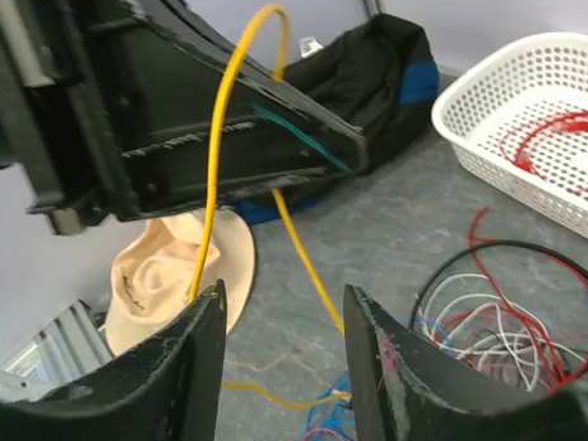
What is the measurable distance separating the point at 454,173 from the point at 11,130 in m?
0.633

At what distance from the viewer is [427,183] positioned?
70.2cm

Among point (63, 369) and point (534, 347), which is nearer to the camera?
point (534, 347)

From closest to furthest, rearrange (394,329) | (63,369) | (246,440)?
(394,329)
(246,440)
(63,369)

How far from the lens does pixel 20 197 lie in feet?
2.235

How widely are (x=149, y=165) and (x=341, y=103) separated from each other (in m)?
0.569

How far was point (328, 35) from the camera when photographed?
2.924ft

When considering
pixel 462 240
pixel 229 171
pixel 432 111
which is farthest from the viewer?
pixel 432 111

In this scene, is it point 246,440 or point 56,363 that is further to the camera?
point 56,363

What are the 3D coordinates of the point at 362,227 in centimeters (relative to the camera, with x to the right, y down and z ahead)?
(9.6, 1.0, 69.2)

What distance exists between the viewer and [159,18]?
14.7 cm

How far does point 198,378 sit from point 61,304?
781 mm

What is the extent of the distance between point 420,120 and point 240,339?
40.1 cm

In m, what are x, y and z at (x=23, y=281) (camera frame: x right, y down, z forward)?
(-0.408, 0.092, 0.736)

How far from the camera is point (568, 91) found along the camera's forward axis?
699 millimetres

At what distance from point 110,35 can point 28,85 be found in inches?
1.13

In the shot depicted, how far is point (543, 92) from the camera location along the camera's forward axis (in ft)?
2.352

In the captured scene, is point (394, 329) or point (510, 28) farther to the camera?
point (510, 28)

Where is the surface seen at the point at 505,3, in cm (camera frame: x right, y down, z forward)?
(30.5, -31.4, 71.2)

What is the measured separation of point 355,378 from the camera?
0.126 metres

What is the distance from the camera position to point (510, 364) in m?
0.493

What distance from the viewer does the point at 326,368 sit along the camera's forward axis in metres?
0.570

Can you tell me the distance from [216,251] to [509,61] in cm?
49.2
